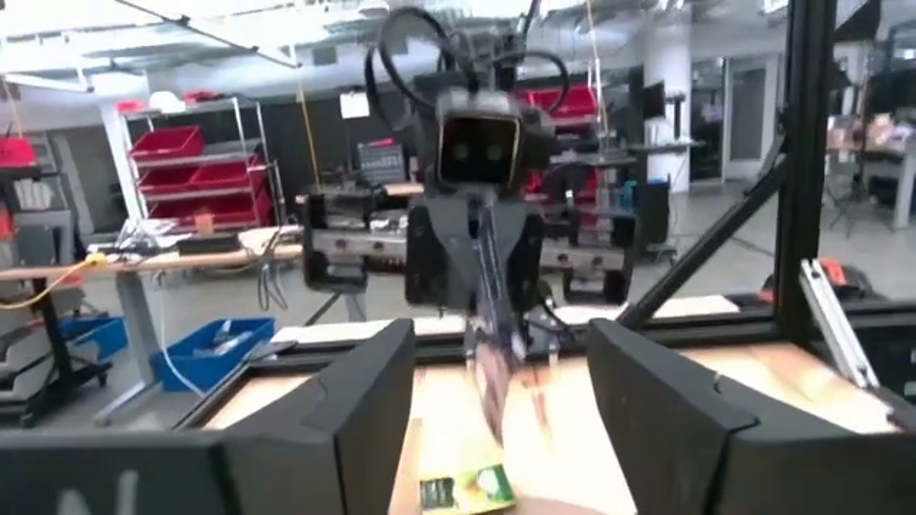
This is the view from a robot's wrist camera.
What's the forward offset of the yellow-green packet at (x=473, y=492) from the fingertips along the tool axis? Answer: Around 20cm
